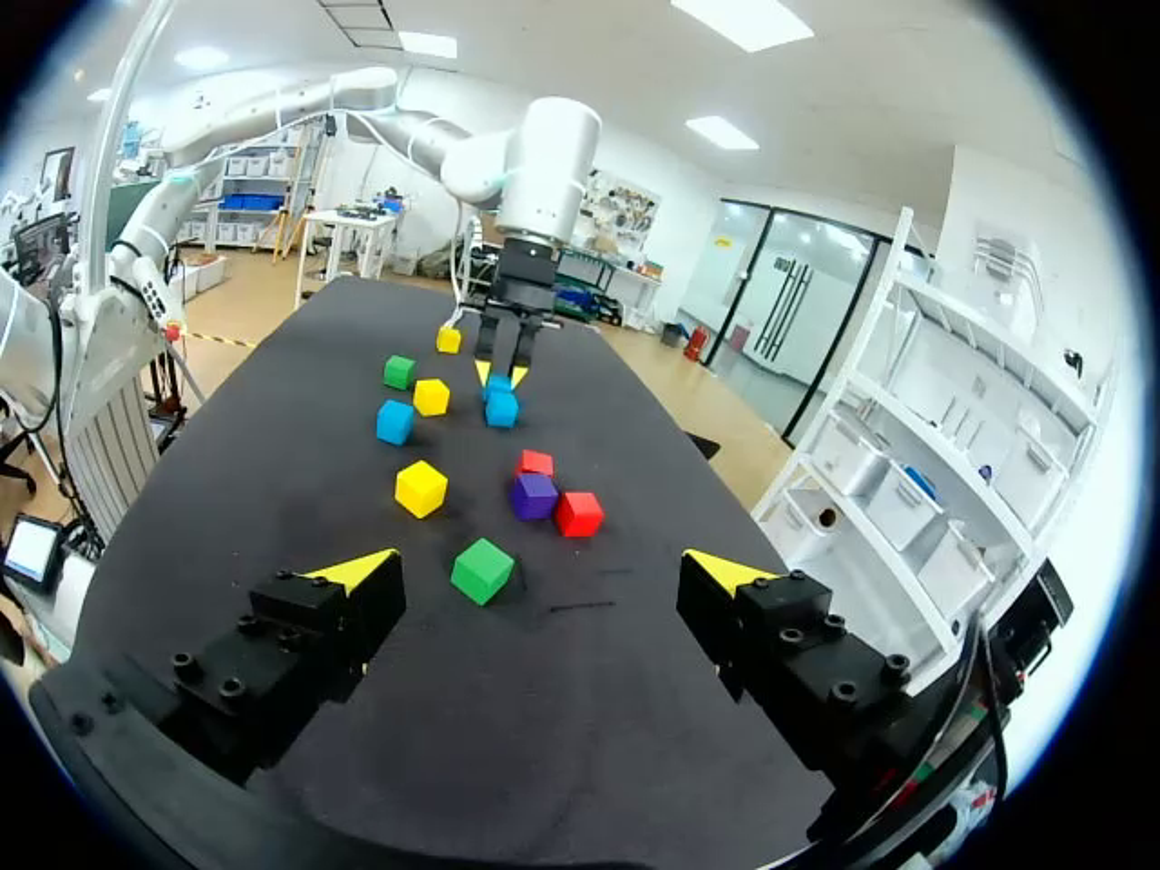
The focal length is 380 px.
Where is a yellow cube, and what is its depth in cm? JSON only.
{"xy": [421, 488], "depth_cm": 28.3}
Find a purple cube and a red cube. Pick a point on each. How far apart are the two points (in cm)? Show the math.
Purple cube: pixel (533, 490), depth ≈ 33.0 cm
Red cube: pixel (577, 508), depth ≈ 32.8 cm
Offset in the image plane ≈ 4.1 cm
Depth offset = 33.0 − 32.8 = 0.2 cm
Straight-line distance = √(offset in the image plane² + depth offset²) = √(4.1² + 0.2²) = 4.1 cm
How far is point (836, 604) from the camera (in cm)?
118.3
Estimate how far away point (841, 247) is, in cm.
265.7
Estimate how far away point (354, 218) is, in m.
1.959
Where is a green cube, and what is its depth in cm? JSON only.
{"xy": [481, 571], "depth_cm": 23.7}
